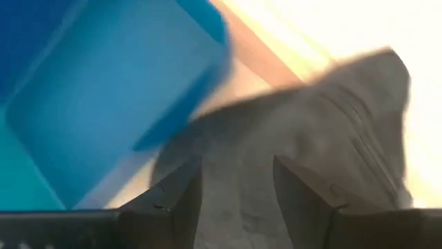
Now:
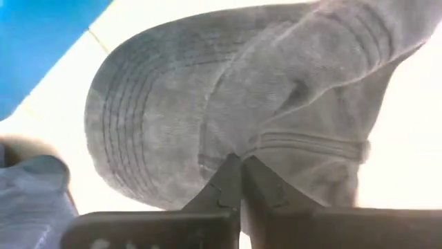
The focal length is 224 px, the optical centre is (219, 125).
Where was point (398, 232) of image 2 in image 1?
on the gripper
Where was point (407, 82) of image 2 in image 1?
[416, 169]
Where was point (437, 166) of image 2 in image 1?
out of view
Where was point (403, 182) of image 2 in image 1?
out of view
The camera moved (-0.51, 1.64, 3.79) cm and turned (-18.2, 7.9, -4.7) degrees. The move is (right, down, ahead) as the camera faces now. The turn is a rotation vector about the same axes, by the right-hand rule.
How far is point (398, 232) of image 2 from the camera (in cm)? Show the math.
Same point in image 1: it moves with the camera, so can't triangulate
Estimated depth ≈ 3.5 cm
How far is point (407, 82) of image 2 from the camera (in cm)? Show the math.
Same point in image 1: (416, 169)
Lens distortion: small
Corrected for the turn = (416, 169) rotated by (18.2, -7.9, 4.7) degrees = (363, 109)
Parallax in x = 363 − 407 = -44 px
Pixels from centre = 363 − 219 = 144 px
Depth = (focal length × move right − pixels from centre × move ahead) / parallax = (224 × (-0.51) − 144 × 3.79) / (-44) = (-114.24 − 545.76) / (-44) = -660 / (-44) = 15.0 cm
